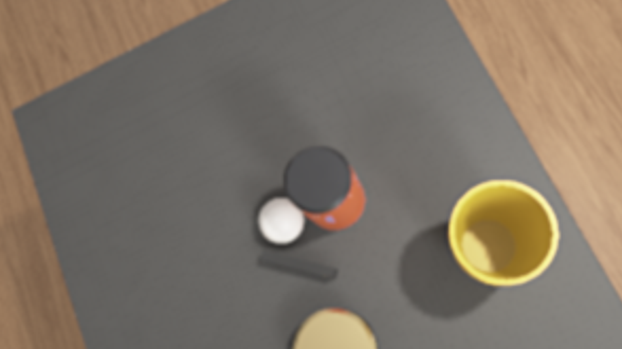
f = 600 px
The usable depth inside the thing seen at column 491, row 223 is 12.3 cm.
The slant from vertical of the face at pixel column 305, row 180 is 90 degrees.
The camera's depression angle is 74 degrees.
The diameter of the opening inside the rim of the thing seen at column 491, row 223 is 8.3 cm.
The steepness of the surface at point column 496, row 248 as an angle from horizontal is 0 degrees.
